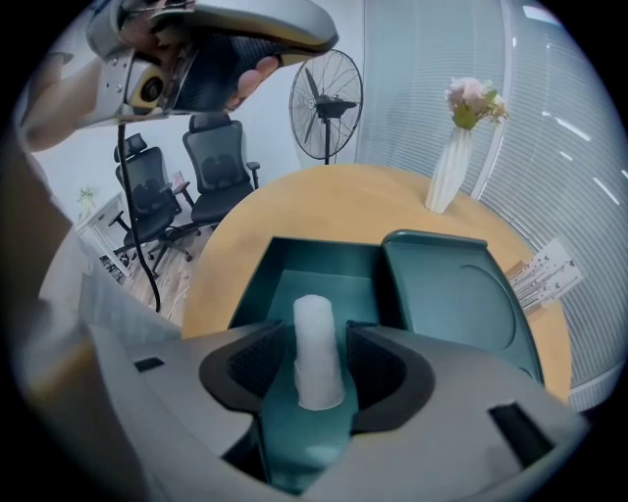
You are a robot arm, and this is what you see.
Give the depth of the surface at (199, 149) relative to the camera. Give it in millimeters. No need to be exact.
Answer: 951 mm
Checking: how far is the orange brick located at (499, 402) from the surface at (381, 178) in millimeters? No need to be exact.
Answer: Not found
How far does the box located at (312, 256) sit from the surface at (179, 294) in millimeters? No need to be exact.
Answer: 1427 mm
